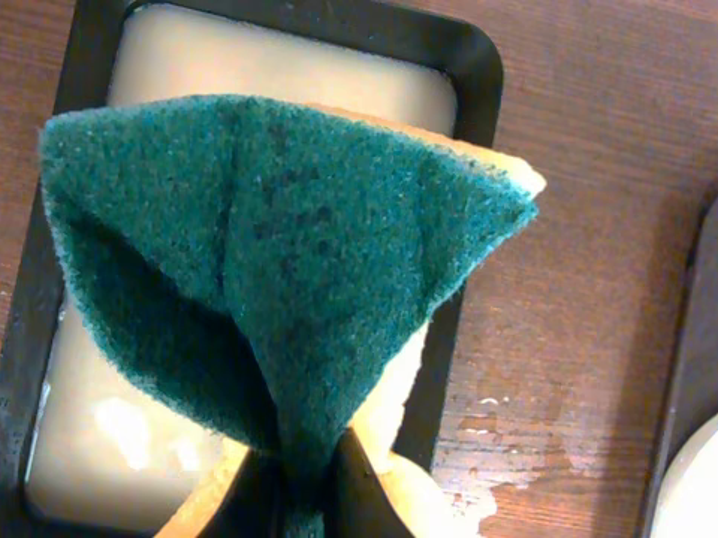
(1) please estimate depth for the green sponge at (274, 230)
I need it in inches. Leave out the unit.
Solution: 3.0
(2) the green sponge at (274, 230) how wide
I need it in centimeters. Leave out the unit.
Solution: 6.1
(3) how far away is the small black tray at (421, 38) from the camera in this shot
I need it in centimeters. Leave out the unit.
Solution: 23.1
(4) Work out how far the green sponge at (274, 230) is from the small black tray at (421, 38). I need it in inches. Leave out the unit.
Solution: 7.7
